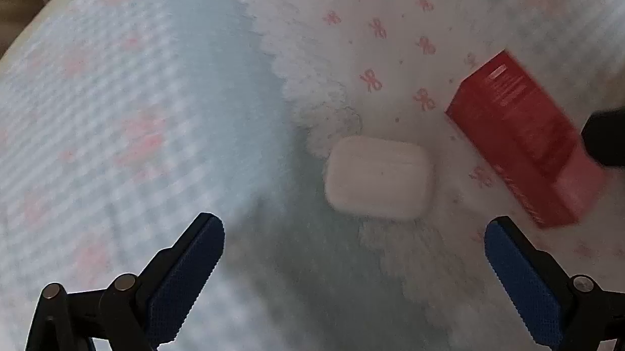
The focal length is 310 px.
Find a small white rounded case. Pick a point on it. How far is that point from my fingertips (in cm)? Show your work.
Where the fingertips would meet: pixel (354, 214), depth ≈ 13.1 cm
Small white rounded case: pixel (379, 180), depth ≈ 17.3 cm
Ahead = object depth - fingertip depth = 17.3 - 13.1 = 4.2 cm
Right of the fingertips ≈ 1.4 cm
Down from the fingertips ≈ -0.8 cm
Straight-line distance = sqrt(ahead^2 + right^2 + down^2) = sqrt(4.2^2 + 1.4^2 + (-0.8)^2) = 4.5 cm
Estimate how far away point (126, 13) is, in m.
0.238
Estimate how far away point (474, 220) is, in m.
0.167
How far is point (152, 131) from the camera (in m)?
0.188
